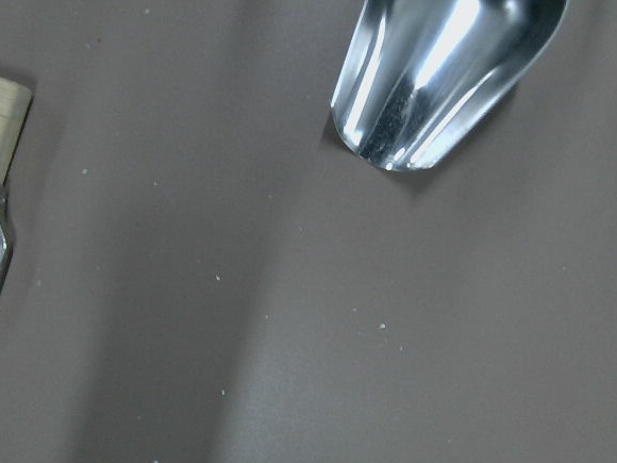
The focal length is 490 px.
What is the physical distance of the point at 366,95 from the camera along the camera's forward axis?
0.274 metres

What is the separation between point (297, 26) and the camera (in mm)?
293

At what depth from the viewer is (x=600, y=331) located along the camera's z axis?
0.297 metres

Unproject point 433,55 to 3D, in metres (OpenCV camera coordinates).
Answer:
(0.068, -0.096, 0.268)

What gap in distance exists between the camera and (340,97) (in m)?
0.275

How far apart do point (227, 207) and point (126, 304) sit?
8.6cm

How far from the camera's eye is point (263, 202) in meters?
0.296

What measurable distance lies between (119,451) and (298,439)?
0.360ft

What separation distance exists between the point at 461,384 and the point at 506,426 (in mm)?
37

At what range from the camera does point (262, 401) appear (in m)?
0.299

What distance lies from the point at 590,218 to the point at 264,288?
199mm

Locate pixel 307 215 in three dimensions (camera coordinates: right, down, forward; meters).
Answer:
(0.000, -0.010, 0.296)

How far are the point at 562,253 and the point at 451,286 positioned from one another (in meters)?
0.069

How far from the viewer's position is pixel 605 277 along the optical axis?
11.67 inches

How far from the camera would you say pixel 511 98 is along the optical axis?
294 mm

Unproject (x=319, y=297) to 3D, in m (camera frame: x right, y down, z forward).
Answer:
(0.007, 0.040, 0.297)

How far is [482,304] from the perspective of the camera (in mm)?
297

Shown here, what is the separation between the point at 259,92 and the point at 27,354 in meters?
0.214
